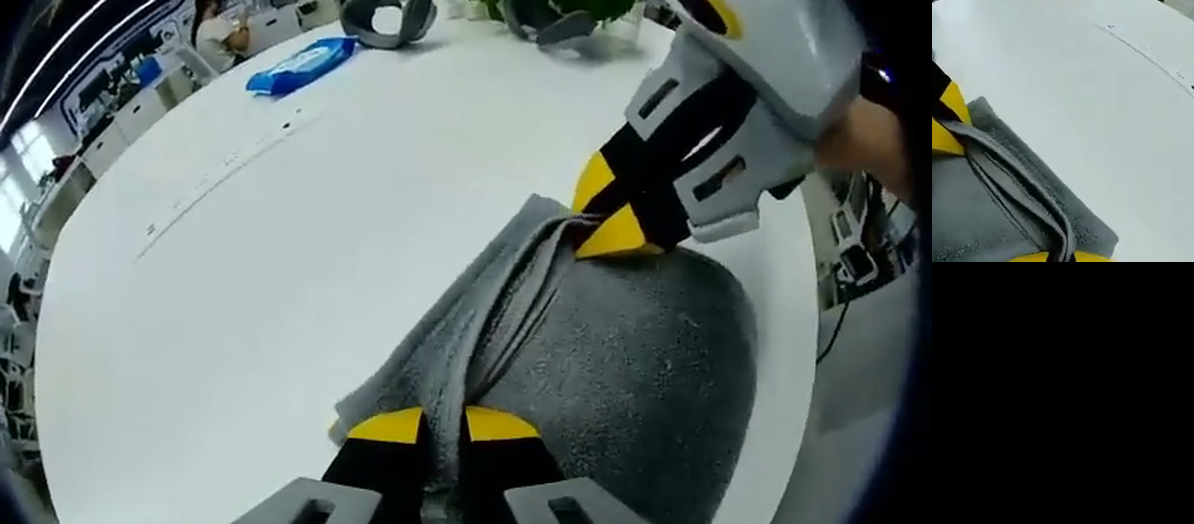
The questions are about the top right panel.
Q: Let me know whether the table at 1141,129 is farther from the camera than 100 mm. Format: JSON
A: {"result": true}
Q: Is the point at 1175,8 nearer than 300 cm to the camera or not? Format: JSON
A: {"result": true}
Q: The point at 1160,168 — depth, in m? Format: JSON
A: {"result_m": 0.18}
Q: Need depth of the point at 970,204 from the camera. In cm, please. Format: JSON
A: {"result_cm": 12}
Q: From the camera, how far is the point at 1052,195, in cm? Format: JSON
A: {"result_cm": 14}
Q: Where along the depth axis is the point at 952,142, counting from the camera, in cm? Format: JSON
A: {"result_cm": 13}
